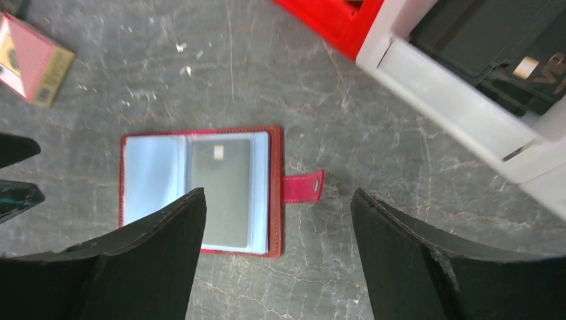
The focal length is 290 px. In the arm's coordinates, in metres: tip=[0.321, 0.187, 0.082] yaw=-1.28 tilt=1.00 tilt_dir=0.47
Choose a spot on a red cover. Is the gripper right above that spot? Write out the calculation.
Red cover: at (296, 189)
Going straight down, the gripper lands at: (306, 191)
Offset right in the picture ≈ -0.008 m
Offset up in the picture ≈ 0.001 m
Picture right, in the arm's axes = (cos(yaw), sin(yaw)) = (cos(-1.28), sin(-1.28)) = (0.287, -0.958)
Picture up, in the arm's axes = (-sin(yaw), cos(yaw)) = (0.958, 0.287)
Move = offset right × picture right + offset up × picture up = -0.008 × (0.287, -0.958) + 0.001 × (0.958, 0.287) = (-0.001, 0.008) m
Goal = tip + move = (0.321, 0.187) + (-0.001, 0.008) = (0.320, 0.195) m
Distance to move = √((-0.001)² + 0.008²) = 0.008 m
Lined up (within 0.02 m)? 0.008 < 0.02, so yes
